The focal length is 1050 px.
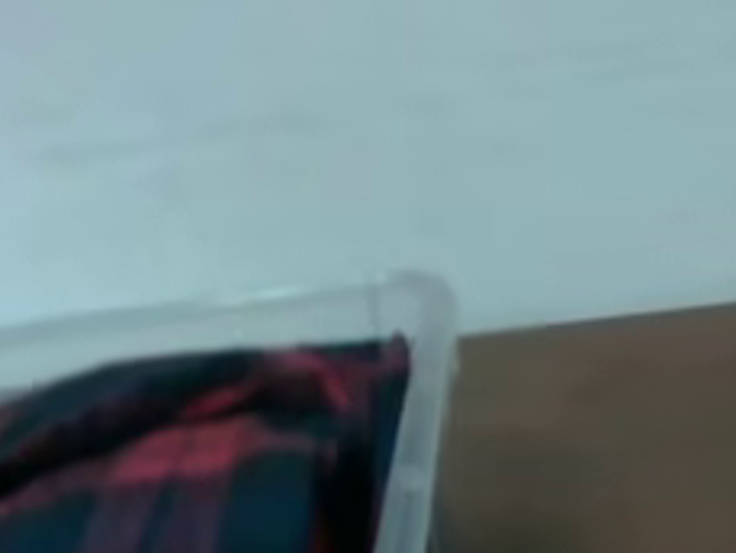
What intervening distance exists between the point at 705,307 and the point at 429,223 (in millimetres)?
170

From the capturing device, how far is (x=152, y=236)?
63.0 cm

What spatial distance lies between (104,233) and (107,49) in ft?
0.342

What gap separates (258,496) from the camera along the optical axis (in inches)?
8.61

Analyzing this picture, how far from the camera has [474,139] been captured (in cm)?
57.6

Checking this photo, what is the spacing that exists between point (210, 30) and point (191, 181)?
0.277 ft

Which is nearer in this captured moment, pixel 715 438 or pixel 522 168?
pixel 715 438

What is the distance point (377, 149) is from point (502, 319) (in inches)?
4.84

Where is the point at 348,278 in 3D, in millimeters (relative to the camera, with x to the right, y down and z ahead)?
(-9, 2, 618)

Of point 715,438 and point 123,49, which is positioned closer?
point 715,438

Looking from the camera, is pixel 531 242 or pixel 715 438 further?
pixel 531 242

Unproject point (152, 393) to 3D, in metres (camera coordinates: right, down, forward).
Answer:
(-0.053, 0.030, 0.275)

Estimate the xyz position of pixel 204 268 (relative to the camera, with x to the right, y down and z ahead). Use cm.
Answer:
(-9.2, -0.3, 63.2)

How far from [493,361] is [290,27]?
0.209m

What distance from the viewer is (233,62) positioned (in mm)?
584

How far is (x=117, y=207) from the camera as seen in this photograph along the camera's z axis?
2.056 ft

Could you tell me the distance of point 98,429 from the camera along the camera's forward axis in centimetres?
26.8

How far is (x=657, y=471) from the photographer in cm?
45.2

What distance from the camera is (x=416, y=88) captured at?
571 millimetres

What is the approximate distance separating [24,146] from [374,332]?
343mm

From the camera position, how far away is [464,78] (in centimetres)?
56.5
